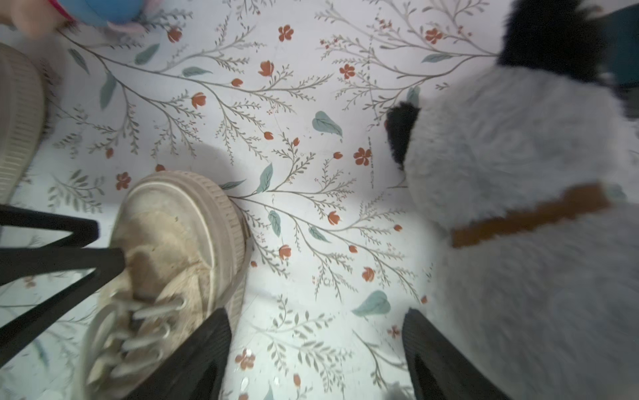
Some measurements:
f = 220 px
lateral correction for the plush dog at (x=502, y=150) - right: 9.7 cm
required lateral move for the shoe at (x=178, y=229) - left
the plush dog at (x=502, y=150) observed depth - 11.7 cm
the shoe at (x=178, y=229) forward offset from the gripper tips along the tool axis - 7.3 cm
